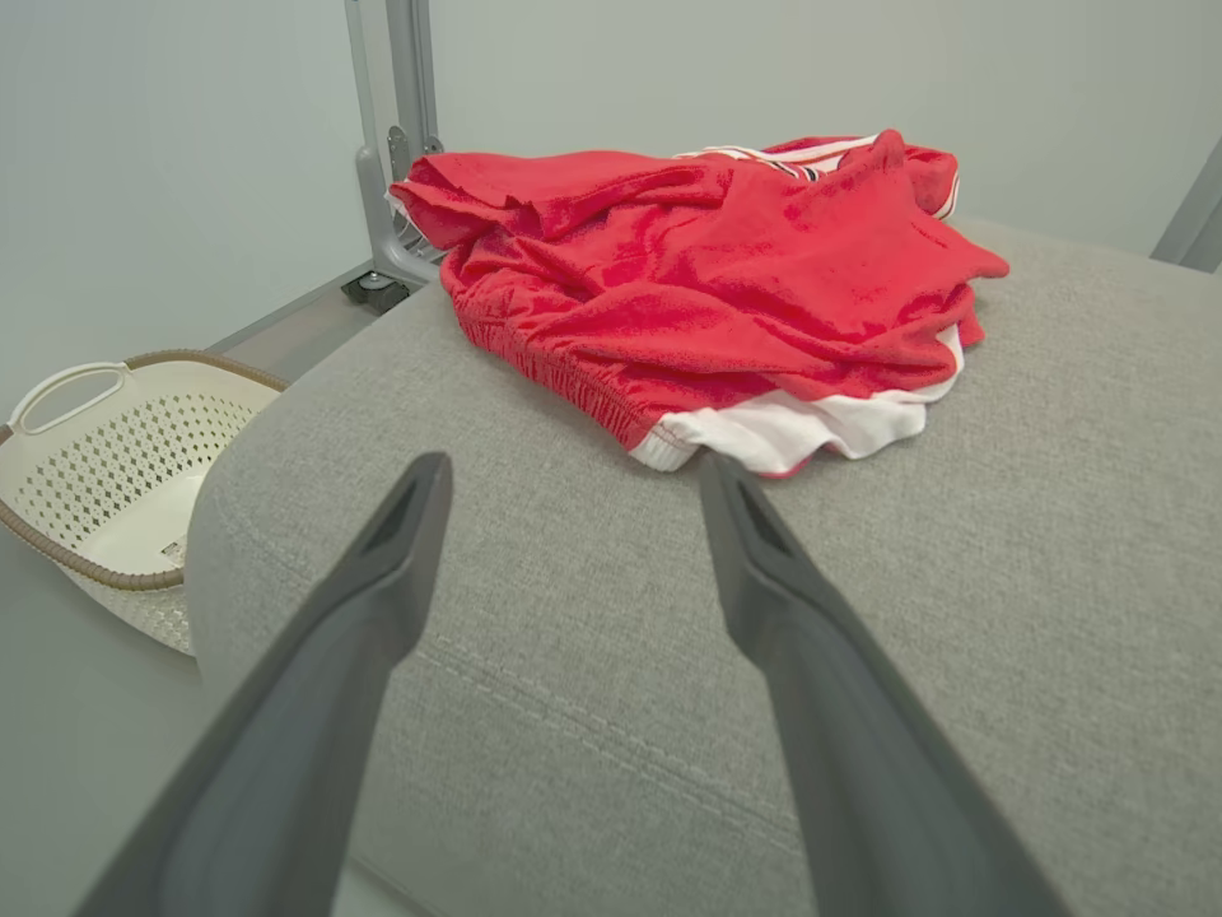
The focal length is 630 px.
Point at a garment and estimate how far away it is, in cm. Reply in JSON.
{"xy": [738, 358], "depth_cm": 22.7}
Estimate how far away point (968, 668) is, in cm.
18.8
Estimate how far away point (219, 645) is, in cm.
25.8
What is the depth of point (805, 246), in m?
0.286
